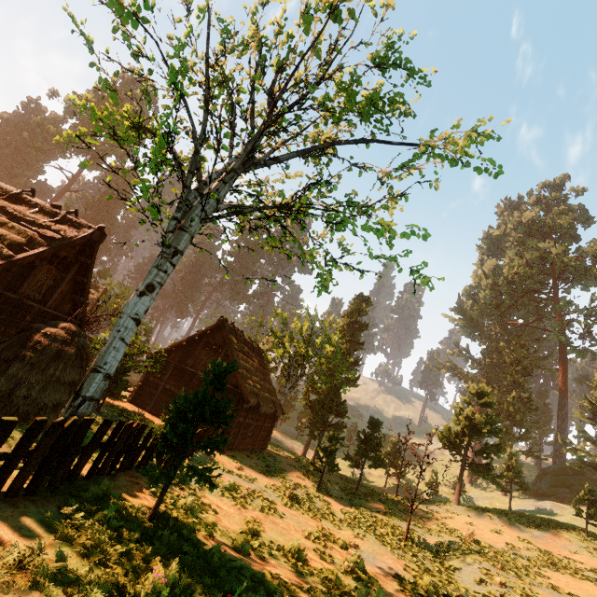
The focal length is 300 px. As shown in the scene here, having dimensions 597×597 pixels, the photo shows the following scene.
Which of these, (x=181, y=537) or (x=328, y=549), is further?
(x=328, y=549)

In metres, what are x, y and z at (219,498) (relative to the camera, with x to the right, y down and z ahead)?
(-2.97, 7.54, 11.24)

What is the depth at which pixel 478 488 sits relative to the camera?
47844 mm

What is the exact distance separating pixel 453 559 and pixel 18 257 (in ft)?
71.1

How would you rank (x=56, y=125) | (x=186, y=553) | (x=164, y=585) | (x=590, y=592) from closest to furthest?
(x=164, y=585), (x=186, y=553), (x=590, y=592), (x=56, y=125)

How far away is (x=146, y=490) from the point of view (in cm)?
783

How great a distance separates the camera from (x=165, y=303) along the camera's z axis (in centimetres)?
6894

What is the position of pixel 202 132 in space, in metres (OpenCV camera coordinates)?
(-2.93, -5.07, 9.14)

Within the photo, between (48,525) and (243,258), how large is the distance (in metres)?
68.5

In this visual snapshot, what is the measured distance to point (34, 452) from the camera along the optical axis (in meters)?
5.18

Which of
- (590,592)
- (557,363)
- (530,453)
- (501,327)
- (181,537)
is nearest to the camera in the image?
(181,537)

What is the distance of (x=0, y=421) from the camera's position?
14.3 ft

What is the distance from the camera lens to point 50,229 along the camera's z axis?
12312 mm

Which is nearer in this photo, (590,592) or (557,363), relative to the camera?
(590,592)

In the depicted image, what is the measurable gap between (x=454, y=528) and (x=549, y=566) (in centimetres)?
467

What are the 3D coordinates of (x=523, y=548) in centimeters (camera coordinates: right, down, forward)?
(1391, 1547, 1844)

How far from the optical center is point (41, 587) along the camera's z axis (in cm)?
348

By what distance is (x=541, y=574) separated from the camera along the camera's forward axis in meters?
14.3

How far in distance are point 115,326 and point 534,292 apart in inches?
2725

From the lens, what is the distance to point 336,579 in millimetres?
8422

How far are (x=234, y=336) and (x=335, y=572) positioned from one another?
54.7ft

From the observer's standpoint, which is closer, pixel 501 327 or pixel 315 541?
pixel 315 541

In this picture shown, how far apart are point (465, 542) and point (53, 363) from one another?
68.2 feet
